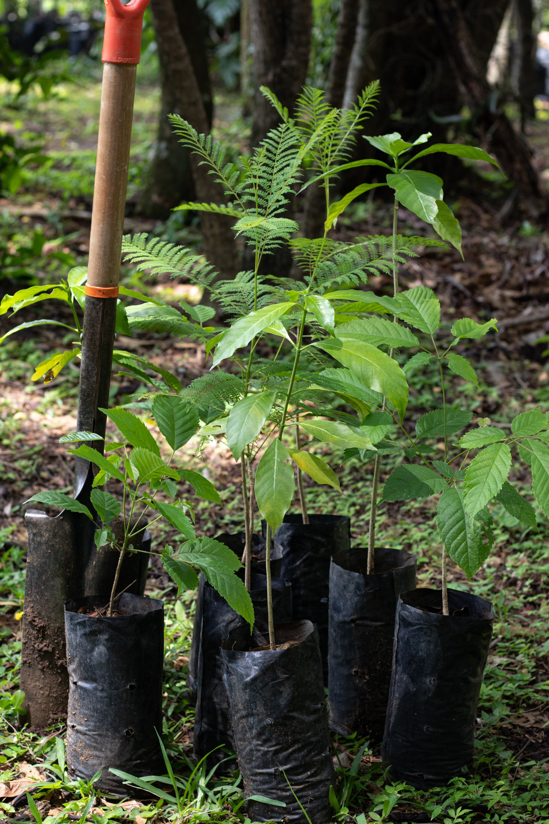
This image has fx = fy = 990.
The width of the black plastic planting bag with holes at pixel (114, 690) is 98 mm.
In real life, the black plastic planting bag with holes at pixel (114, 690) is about 219 mm long.
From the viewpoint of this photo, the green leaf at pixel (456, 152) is 1013 mm away.
